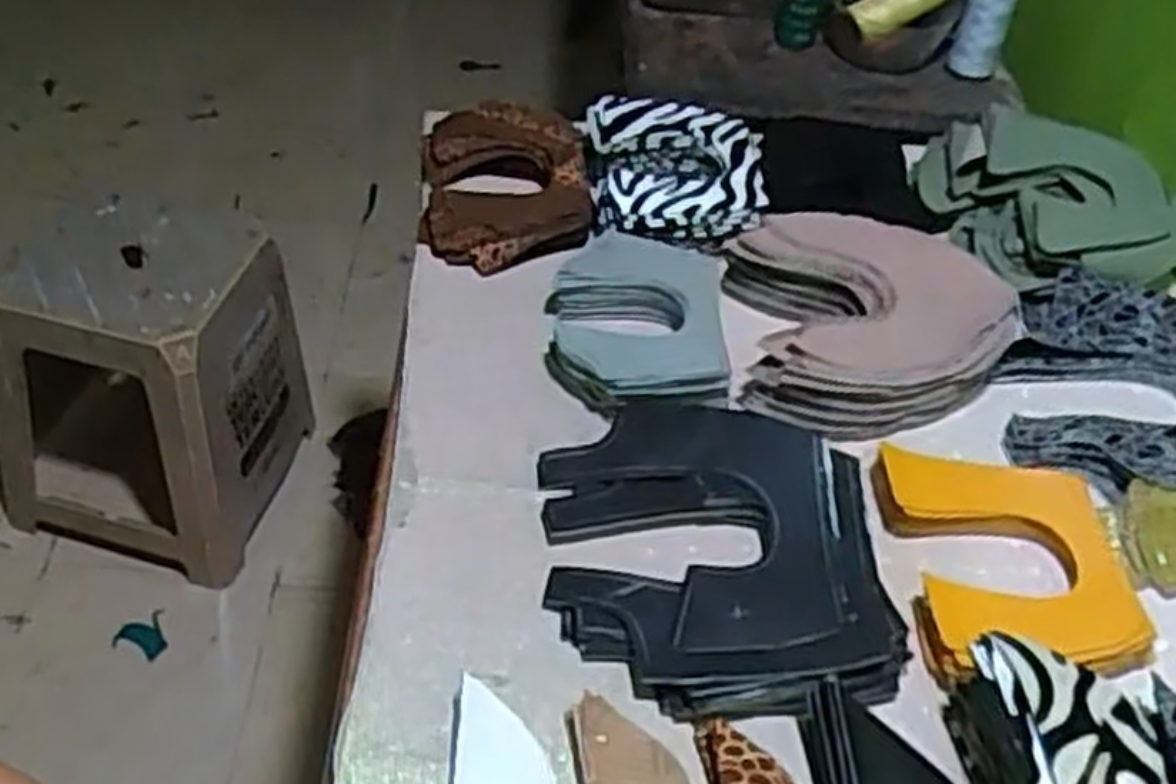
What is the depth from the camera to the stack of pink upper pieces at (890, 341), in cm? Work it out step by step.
Edge pixels: (723, 291), (1016, 291)
Actual size across the line of sight ≈ 20.9 cm
Size in pixels = 1016 - 723 = 293 px
Focal length ≈ 1140 px
Depth = focal length * actual size / size in pixels = 1140 * 20.9 / 293 = 81.3 cm
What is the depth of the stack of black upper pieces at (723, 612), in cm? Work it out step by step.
Edge pixels: (541, 603), (892, 603)
Actual size across the line of sight ≈ 20.9 cm
Size in pixels = 892 - 541 = 351 px
Depth = focal length * actual size / size in pixels = 1140 * 20.9 / 351 = 67.9 cm
